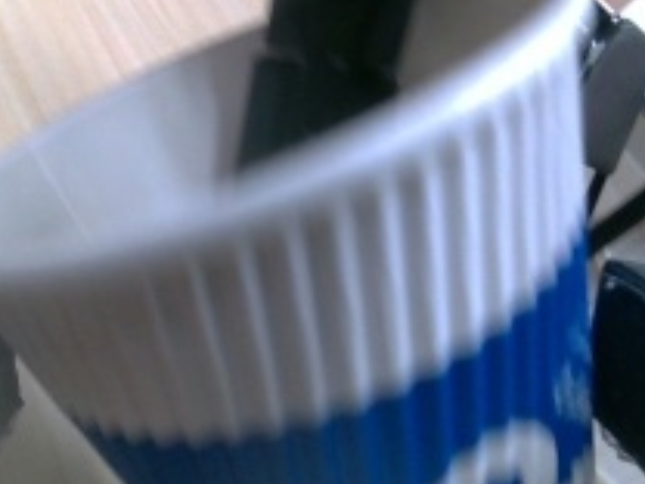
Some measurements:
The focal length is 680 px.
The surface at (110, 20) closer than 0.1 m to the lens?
No
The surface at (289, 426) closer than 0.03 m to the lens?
No
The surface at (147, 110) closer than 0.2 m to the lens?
Yes
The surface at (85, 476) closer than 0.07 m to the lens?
No
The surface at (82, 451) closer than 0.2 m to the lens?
Yes
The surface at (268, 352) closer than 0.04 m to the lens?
No
